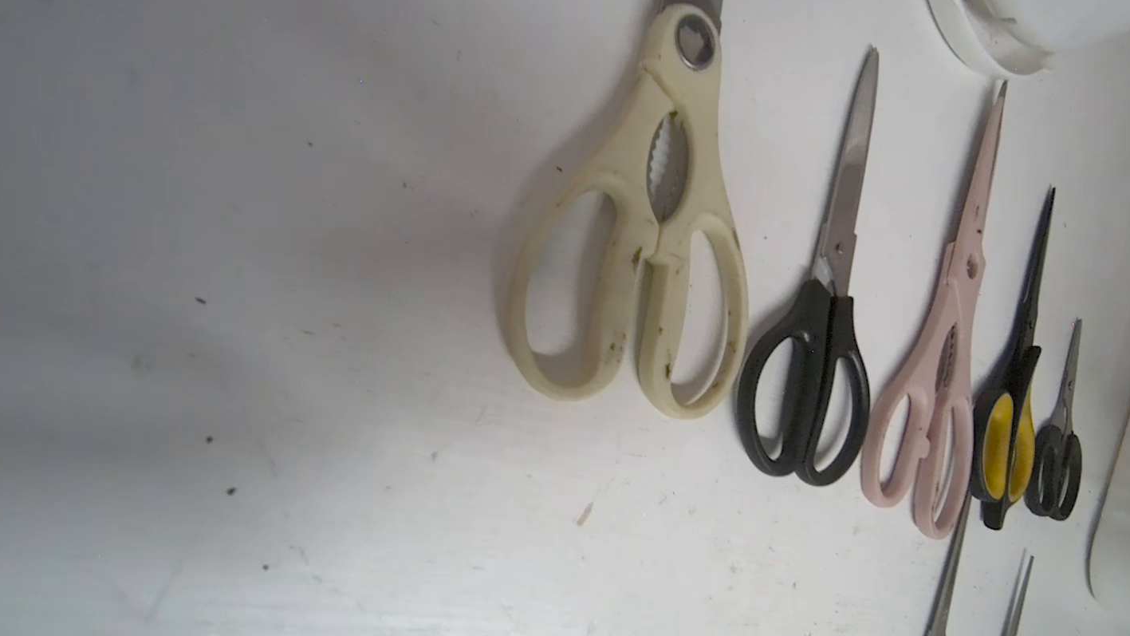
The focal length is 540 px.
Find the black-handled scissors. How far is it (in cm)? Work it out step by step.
Location: (1061, 454)
Edges: (1048, 516), (1082, 322)
Size in the image = √((1082 − 1048)² + (516 − 322)²) = 197 px
True size ≈ 11.6 cm
Depth = focal length × true size / size in the image = 540 × 11.6 / 197 = 31.8 cm
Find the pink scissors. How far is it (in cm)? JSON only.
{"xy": [933, 381], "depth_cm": 25.3}
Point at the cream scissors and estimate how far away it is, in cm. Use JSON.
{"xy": [683, 58], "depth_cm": 16.7}
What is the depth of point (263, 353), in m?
0.129
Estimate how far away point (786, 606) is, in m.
0.227
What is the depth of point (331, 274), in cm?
13.5
